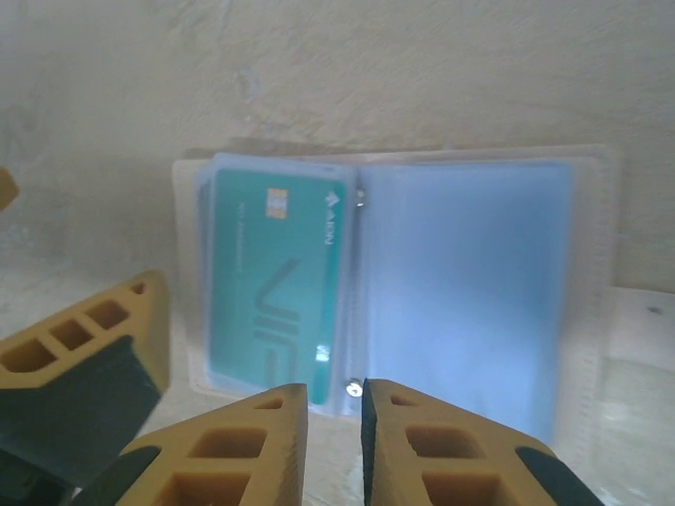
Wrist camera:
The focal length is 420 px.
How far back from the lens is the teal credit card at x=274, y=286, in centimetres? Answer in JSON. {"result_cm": 16.0}
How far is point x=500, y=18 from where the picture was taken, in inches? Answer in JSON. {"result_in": 4.9}
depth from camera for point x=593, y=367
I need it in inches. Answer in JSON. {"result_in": 5.0}
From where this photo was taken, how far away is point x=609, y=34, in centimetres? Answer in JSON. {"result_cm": 11.5}
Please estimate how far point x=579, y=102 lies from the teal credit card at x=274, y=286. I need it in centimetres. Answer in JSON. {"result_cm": 11.7}
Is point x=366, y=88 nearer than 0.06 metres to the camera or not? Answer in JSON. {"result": false}
